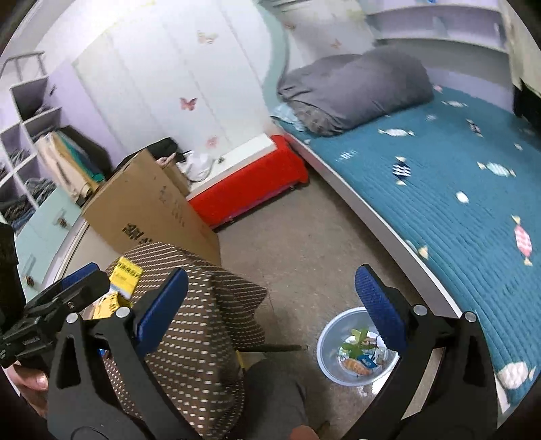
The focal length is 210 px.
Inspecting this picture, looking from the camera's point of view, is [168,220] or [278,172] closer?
[168,220]

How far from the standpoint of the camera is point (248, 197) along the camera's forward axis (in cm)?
139.6

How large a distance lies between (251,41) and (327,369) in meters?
1.765

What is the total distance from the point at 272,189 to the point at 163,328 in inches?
53.25

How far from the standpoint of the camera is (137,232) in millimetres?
930

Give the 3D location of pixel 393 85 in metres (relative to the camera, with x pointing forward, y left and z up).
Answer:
(0.806, -0.633, 0.640)

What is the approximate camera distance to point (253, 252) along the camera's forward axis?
48.93 inches

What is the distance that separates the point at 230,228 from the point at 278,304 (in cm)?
73.1

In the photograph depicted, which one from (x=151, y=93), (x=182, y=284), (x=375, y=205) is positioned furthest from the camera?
(x=151, y=93)

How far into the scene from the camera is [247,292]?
0.505m

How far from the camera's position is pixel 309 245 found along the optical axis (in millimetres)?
1104

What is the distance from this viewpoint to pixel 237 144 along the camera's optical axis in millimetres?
1530

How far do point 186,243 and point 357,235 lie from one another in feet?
2.980

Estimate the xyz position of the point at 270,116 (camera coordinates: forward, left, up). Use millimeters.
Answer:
(1452, 10, 688)

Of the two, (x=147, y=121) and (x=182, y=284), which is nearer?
(x=182, y=284)

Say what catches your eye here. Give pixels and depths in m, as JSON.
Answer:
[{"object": "pale translucent trash bin", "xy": [355, 349], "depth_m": 0.605}]

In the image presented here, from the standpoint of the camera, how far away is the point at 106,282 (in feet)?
0.343

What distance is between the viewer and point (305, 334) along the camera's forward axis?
766 millimetres
